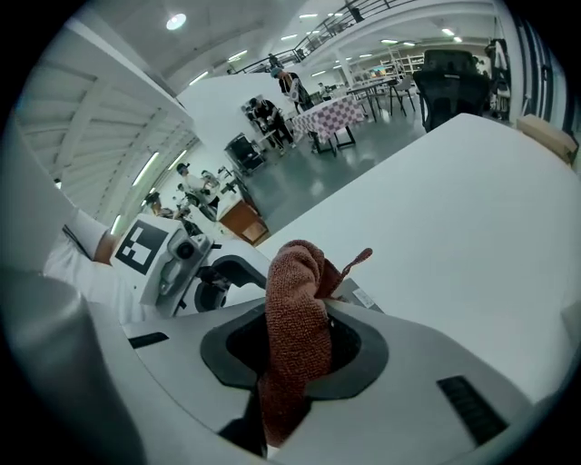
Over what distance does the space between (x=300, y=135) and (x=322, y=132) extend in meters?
0.61

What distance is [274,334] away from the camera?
6.3 cm

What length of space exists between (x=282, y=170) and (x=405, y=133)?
2.29 meters

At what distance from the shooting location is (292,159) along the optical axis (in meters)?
2.69

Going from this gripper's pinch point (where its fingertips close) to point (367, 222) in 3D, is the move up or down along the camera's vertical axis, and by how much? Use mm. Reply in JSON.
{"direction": "up", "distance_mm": 68}

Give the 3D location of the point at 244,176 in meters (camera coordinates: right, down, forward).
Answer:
(-1.474, -1.566, 3.633)

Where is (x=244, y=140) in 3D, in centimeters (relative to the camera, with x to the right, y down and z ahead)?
(-133.9, -236.5, 305.7)

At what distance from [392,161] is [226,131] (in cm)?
497.9

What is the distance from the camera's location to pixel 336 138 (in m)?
2.10

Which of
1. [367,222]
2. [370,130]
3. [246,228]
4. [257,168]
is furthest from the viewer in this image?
[257,168]

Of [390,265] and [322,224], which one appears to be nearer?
[390,265]

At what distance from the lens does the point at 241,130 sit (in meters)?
3.58

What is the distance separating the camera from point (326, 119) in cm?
142.6

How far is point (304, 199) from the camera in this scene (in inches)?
69.38

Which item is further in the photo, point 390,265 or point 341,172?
point 341,172

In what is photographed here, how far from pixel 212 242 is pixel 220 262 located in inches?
1.24

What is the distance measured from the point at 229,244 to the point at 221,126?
200.52 inches

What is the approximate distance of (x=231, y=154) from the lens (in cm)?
322.6

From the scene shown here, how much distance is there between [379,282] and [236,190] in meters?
1.86

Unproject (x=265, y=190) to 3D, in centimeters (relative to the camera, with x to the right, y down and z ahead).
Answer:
(-57.4, -77.0, 247.6)

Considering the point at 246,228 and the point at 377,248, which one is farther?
the point at 246,228

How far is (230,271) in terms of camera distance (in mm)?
146

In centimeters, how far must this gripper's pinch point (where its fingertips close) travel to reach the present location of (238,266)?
6.9

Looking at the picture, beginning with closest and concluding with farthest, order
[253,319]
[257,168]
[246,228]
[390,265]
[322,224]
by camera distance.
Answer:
1. [253,319]
2. [390,265]
3. [322,224]
4. [246,228]
5. [257,168]

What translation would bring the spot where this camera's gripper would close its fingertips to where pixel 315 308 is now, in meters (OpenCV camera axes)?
(0.017, -0.011, -0.037)

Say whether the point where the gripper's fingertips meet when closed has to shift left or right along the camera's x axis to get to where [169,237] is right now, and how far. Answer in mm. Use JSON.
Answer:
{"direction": "left", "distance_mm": 128}

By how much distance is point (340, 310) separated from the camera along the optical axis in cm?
7.5
